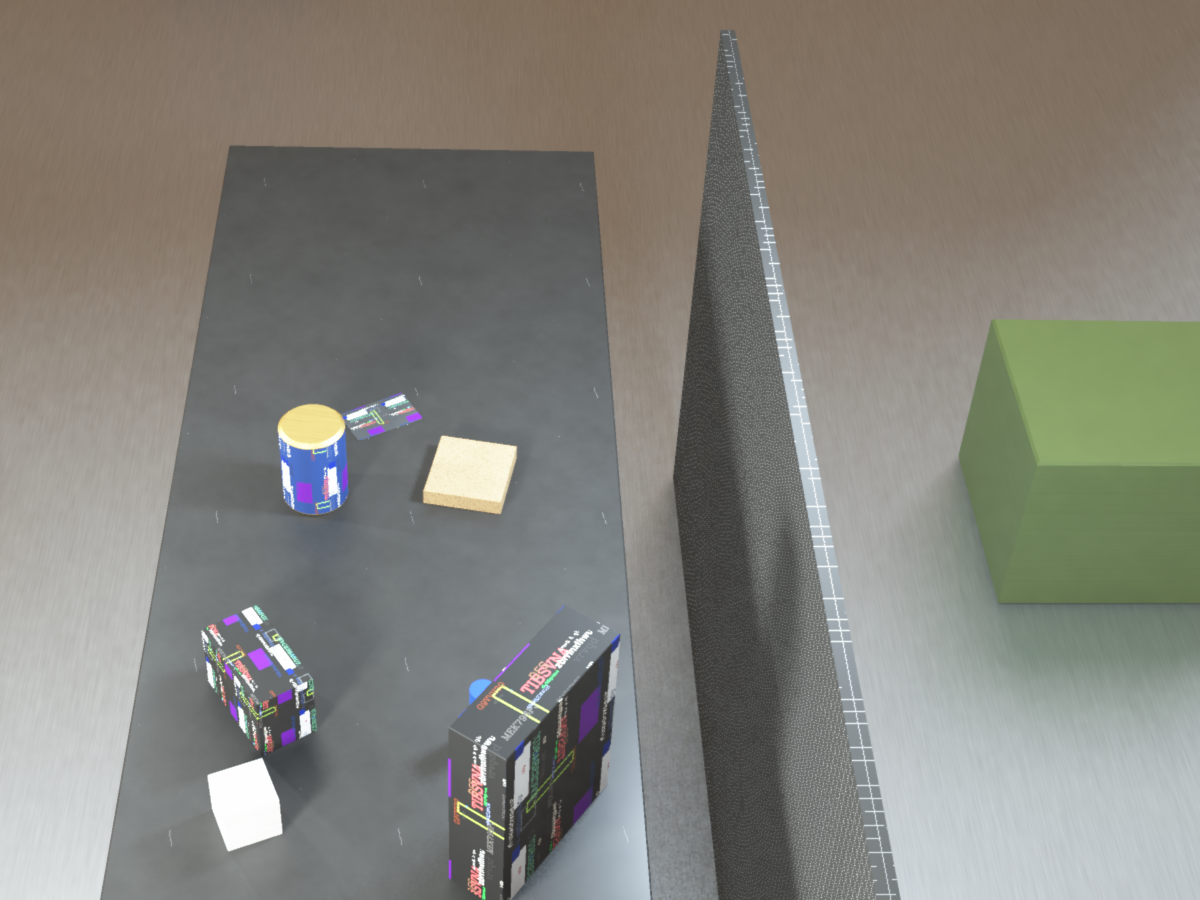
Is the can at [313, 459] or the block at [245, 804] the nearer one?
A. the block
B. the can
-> A
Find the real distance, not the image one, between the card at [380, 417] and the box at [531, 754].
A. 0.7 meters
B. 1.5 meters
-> A
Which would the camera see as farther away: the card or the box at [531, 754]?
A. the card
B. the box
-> A
